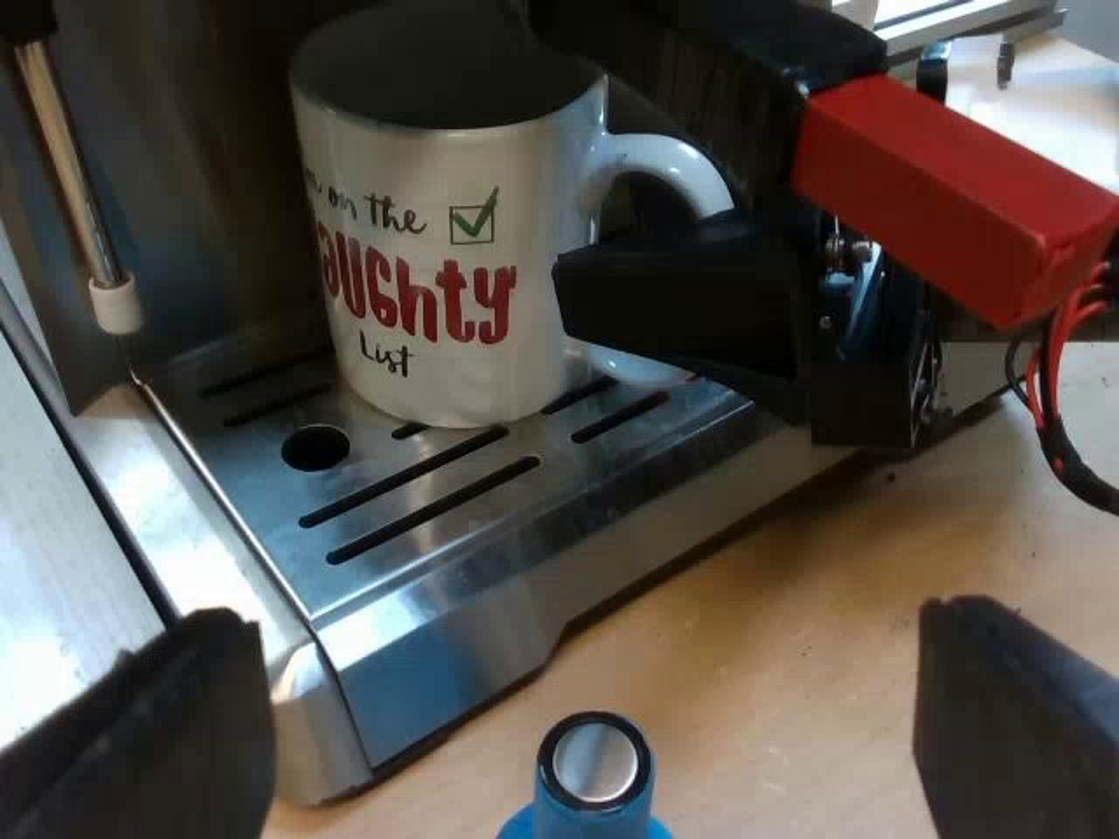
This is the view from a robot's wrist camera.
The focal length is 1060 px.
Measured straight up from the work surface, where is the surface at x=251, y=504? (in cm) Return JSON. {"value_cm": 5.6}
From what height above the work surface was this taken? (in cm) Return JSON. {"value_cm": 26.4}
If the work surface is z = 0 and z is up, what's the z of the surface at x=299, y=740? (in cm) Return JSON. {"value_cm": 3.6}
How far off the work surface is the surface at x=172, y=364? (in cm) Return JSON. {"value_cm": 5.8}
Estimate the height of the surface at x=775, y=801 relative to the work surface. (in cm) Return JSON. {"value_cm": 0.0}
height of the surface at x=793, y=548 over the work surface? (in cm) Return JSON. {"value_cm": 0.0}
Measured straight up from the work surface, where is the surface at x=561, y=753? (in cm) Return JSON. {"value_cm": 6.8}
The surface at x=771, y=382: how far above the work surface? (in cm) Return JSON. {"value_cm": 11.9}
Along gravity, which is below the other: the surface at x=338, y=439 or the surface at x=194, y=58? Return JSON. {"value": "surface at x=338, y=439"}
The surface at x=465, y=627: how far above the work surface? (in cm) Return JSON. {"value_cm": 4.4}
